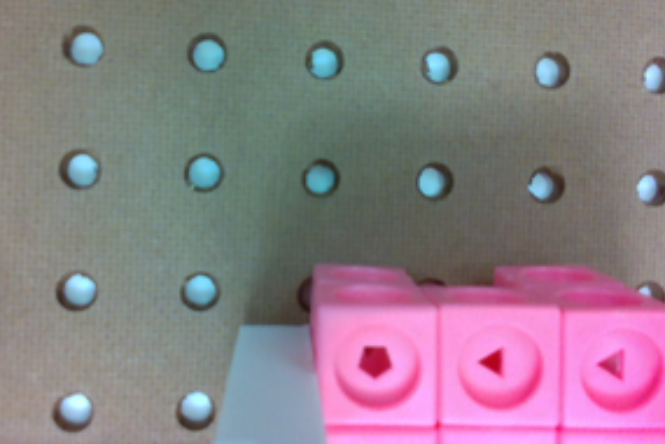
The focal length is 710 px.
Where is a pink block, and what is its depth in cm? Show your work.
Position in the image: (500, 333)
Edge pixels: (439, 357), (558, 357)
Apparent size = 558 − 439 = 119 px
Actual size ≈ 2.0 cm
Distance from the camera = focal length × actual size ÷ apparent size = 710 × 2.0 ÷ 119 = 11.9 cm
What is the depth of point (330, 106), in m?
0.155
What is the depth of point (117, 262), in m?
0.151
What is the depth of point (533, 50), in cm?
15.9
